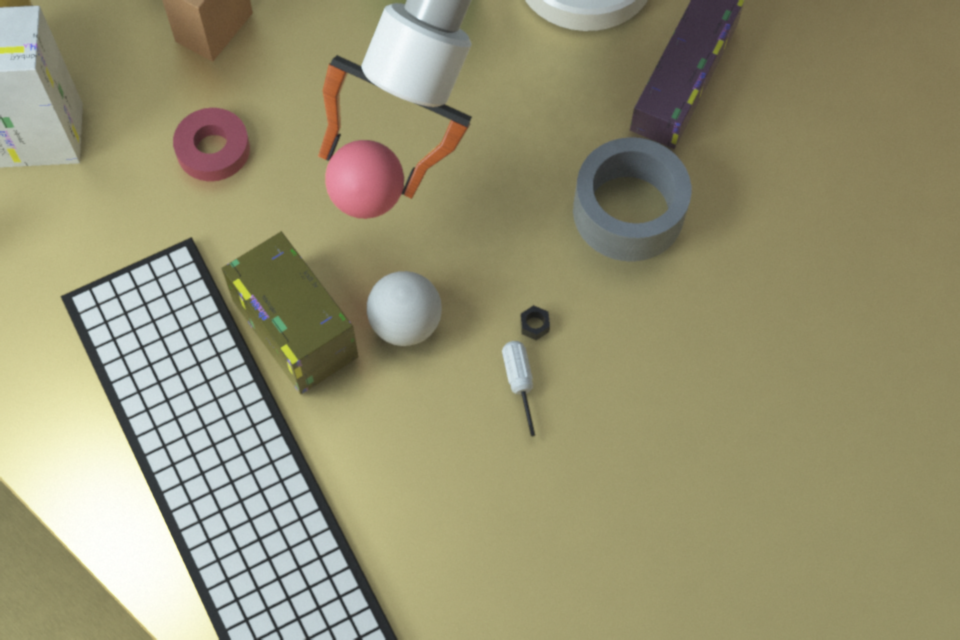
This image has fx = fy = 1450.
> How far are the box at <685, 70> and the ball at <364, 179> from each other? (Unit: m) Answer in a sentence.
It's about 0.37 meters.
> Relative to the camera, is the box at <685, 70> nearer than the ball at <364, 179>?
no
> Measure the nut at <534, 314> to the point at <233, 461>, straight line. (Unit: m) Tell me briefly.
approx 0.30 meters
> Distance, the point at <198, 265> to the point at <54, 27>? (Unit: m) Tell me briefly.
0.32 meters or so.
> Depth of the point at <233, 461> from the viewer? (Unit: m) Tell me briefly.
Around 1.25 meters.
> Give me the depth of the nut at <534, 314>. (Unit: m) Answer in a sentence.
The camera is 1.32 meters from the nut at <534, 314>.
> what is distance of the point at <54, 27> to the camera
(Unit: m) Tell me briefly.
1.45 meters or so.
> Camera-to-point at <317, 575> range? (Unit: m) Tell me briefly.
Around 1.21 meters.
